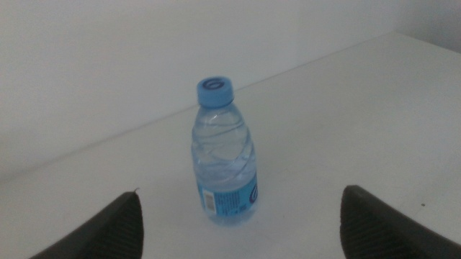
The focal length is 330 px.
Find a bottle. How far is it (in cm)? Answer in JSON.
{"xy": [223, 148], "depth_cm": 29.9}
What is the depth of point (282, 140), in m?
0.470
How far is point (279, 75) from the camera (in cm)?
62.0
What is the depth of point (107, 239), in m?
0.089
